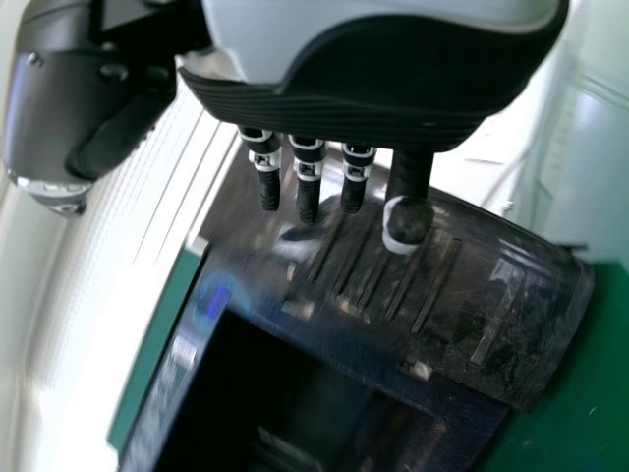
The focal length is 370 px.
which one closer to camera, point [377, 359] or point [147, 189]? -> point [377, 359]
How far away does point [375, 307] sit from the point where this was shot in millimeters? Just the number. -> 232
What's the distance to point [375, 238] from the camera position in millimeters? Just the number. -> 234
